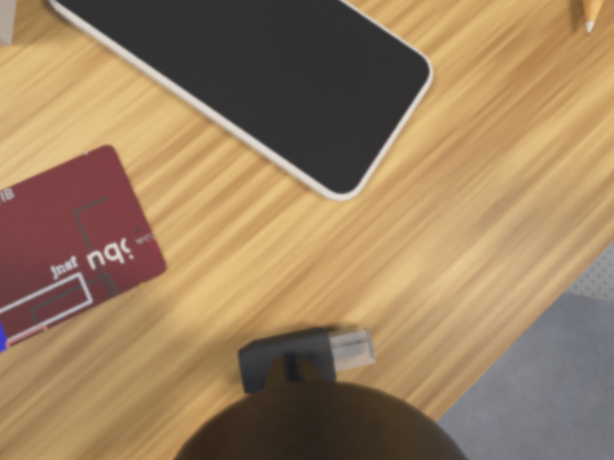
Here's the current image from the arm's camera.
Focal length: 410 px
Between the phone and the card, the closer to the fingers is the card.
Seen from the hand camera, aiming at pixel (356, 121) calls for a shift up.
Distance from the claw tips to the plug is estimated at 1.1 cm.
Relative to the end effector, pixel (356, 121) falls on the right.
The approach depth from the fingertips to pixel (356, 121) is about 2.1 cm.
